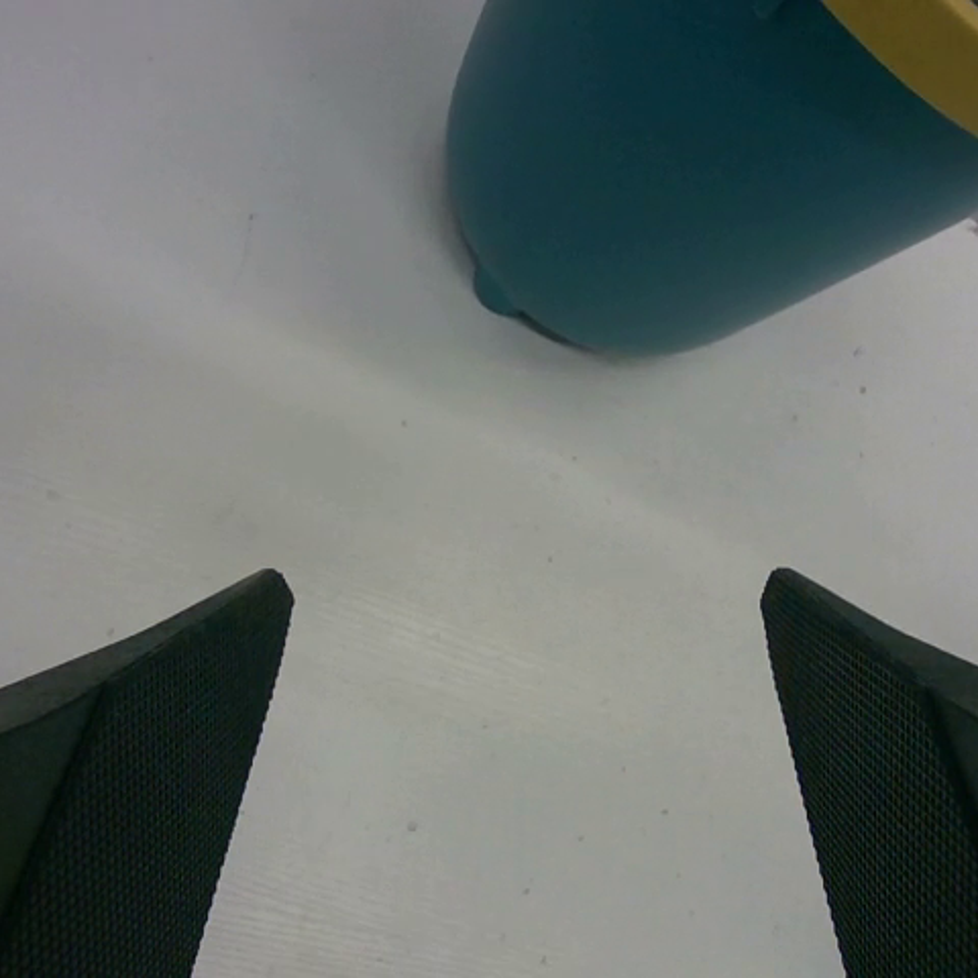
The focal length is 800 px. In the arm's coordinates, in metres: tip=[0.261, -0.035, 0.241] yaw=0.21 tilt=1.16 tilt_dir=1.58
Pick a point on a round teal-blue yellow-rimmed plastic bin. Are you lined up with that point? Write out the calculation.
Round teal-blue yellow-rimmed plastic bin: pixel (671, 168)
Where the gripper would land if lowered straight down: (314, 681)
Error right in the image ≈ 0.078 m
Error up in the image ≈ 0.167 m
Image right, in the arm's axes = (cos(yaw), sin(yaw)) = (cos(0.21), sin(0.21)) = (0.978, 0.208)
Image up, in the arm's axes = (-sin(yaw), cos(yaw)) = (-0.208, 0.978)
Move = error right × image right + error up × image up = 0.078 × (0.978, 0.208) + 0.167 × (-0.208, 0.978) = (0.042, 0.180) m
New position = tip + move = (0.261, -0.035) + (0.042, 0.180) = (0.303, 0.145) m
Distance to move = √(0.042² + 0.180²) = 0.185 m
Lined up (within 0.02 m)? 0.185 ≥ 0.02, so no
